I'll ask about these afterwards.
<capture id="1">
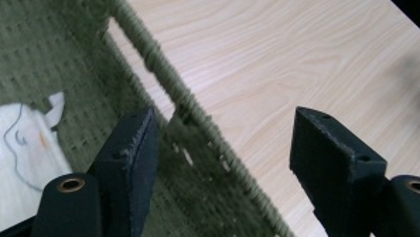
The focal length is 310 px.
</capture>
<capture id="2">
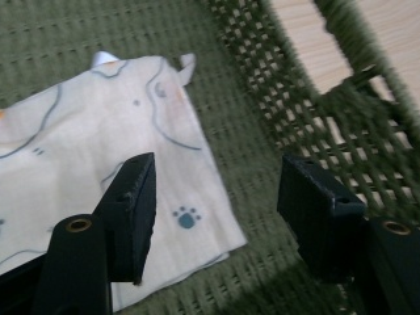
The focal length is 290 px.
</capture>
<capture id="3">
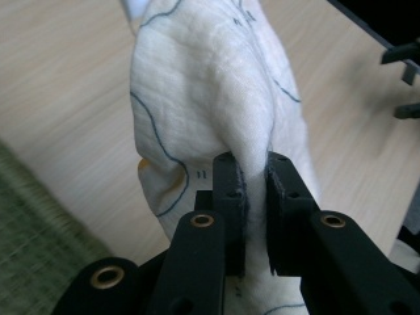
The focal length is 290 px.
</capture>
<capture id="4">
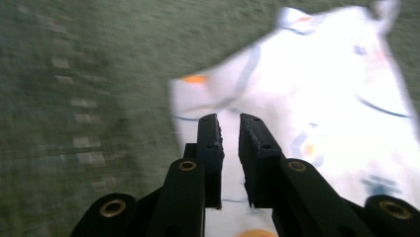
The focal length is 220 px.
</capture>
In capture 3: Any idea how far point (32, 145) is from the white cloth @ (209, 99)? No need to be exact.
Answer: 254 mm
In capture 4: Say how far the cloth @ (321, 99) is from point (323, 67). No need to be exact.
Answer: 21 mm
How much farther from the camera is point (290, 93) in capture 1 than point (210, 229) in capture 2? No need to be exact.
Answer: 159 mm
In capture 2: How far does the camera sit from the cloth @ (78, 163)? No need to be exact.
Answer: 179 mm
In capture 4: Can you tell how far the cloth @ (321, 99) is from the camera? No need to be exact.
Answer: 142 mm
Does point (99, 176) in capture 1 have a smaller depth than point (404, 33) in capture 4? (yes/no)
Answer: yes
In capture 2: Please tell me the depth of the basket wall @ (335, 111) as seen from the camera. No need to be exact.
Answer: 169 mm
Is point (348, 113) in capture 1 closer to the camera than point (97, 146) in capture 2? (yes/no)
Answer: no
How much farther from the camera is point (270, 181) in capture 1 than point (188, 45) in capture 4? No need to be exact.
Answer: 116 mm
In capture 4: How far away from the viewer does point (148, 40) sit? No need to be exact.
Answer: 181 mm
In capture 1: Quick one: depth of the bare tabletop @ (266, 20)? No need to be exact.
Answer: 396 mm
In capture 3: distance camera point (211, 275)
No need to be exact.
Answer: 54 mm
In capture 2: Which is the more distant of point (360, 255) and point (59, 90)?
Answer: point (59, 90)
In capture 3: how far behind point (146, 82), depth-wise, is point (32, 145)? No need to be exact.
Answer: 177 mm
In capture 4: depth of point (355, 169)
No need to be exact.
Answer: 139 mm
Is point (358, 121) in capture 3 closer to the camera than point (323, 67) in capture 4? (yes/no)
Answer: no
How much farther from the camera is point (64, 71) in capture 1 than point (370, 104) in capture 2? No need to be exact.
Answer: 115 mm
